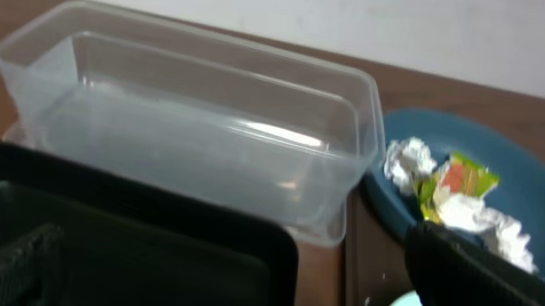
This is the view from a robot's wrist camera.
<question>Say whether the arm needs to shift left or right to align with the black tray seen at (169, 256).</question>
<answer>Left.</answer>
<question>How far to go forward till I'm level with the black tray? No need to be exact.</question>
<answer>About 142 millimetres.</answer>
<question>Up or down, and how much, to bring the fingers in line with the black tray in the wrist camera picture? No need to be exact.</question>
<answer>Down 161 millimetres.</answer>
